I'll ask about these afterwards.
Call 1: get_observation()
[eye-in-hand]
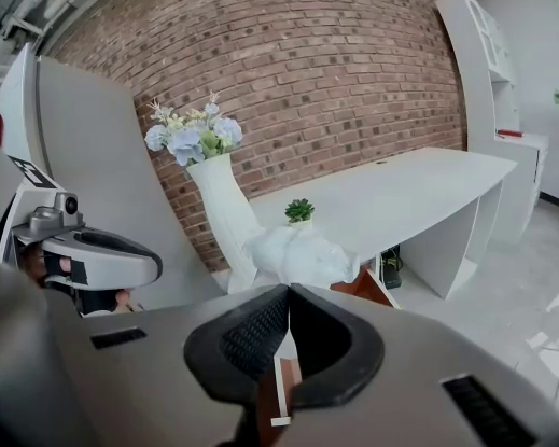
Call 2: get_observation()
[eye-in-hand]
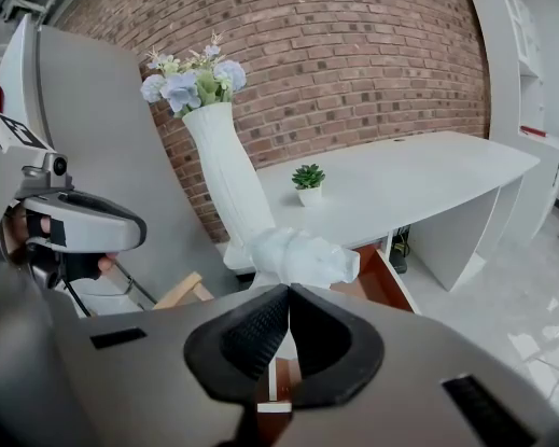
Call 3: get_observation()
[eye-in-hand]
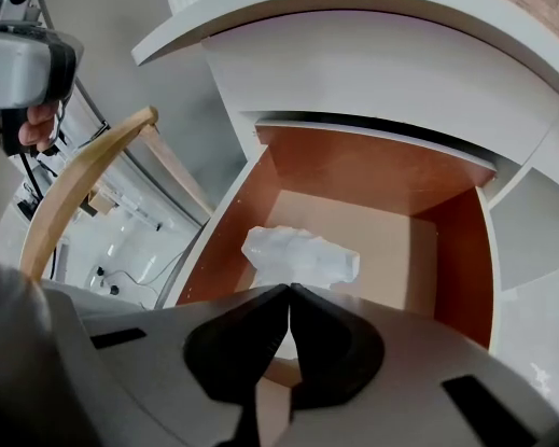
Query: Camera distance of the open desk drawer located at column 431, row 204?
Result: 17.3 centimetres
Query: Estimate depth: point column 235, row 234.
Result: 19.2 centimetres
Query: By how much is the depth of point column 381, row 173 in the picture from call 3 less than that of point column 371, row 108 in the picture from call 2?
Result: 44.0 centimetres
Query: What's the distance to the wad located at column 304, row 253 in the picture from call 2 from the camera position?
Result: 12.5 centimetres
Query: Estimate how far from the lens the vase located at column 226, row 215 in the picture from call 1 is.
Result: 26.8 centimetres
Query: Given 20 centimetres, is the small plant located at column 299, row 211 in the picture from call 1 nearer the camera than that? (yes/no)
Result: No
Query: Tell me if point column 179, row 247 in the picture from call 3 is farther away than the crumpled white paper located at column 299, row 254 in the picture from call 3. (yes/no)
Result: Yes
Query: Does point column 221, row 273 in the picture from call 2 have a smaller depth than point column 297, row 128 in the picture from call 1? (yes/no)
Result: No
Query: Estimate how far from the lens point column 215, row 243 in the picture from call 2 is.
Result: 105.7 centimetres
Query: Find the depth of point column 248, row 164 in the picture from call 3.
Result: 19.0 centimetres
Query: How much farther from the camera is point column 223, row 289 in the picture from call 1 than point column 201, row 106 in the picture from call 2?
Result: 87.1 centimetres
